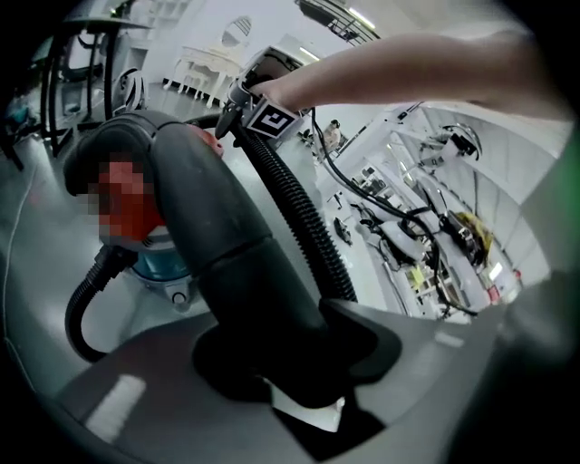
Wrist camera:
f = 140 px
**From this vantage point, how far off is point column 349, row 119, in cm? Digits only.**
376.8

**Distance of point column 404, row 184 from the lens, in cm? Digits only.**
77.1

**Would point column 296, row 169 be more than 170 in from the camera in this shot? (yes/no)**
No.

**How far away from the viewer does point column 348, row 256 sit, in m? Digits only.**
1.500

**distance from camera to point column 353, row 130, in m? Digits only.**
4.107

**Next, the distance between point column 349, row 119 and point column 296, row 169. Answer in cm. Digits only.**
405.4

